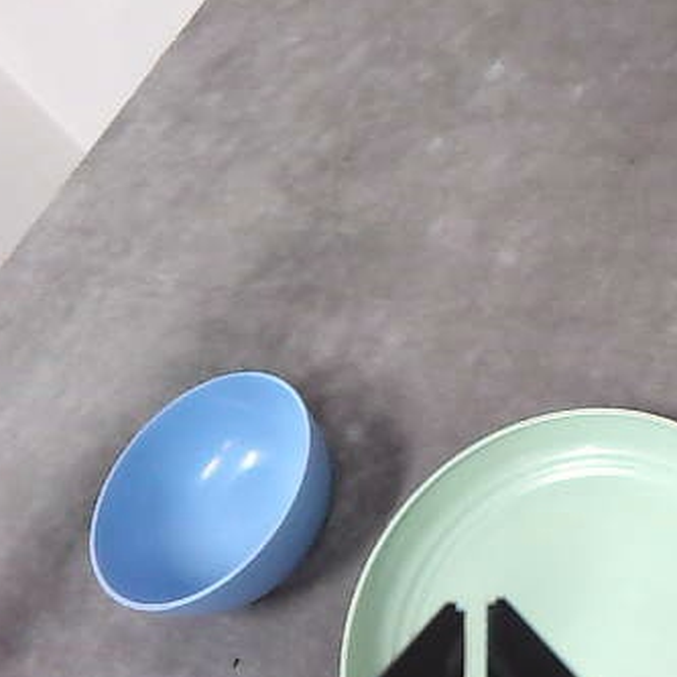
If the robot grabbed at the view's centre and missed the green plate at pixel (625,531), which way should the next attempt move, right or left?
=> right
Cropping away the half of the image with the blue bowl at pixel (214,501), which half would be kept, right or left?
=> right
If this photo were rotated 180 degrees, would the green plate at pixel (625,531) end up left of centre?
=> yes
